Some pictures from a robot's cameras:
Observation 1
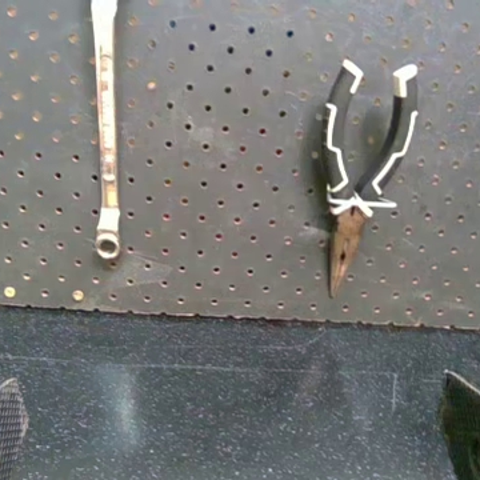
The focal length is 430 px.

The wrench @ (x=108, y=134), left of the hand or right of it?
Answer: left
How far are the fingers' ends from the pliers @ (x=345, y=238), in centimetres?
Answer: 23.7 cm
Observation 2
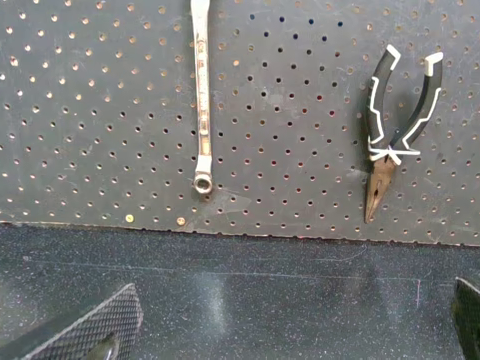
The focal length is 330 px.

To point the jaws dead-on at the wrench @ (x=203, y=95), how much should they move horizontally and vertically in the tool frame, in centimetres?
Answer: left by 9.0 cm / up by 1.4 cm
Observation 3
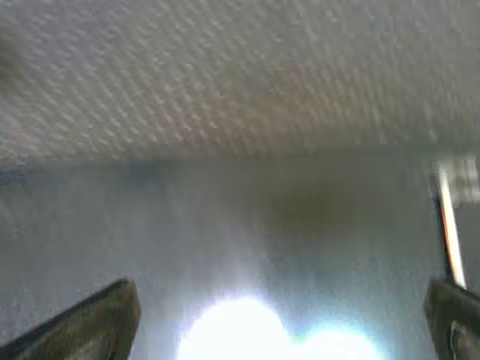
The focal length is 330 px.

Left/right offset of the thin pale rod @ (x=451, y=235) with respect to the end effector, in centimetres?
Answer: right by 16.3 cm
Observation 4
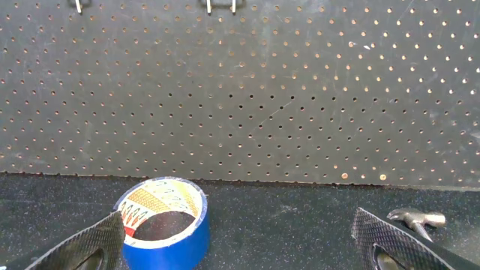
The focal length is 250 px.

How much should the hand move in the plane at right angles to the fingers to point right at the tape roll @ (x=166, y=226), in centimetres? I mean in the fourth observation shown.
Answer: left by 8.4 cm / down by 14.5 cm
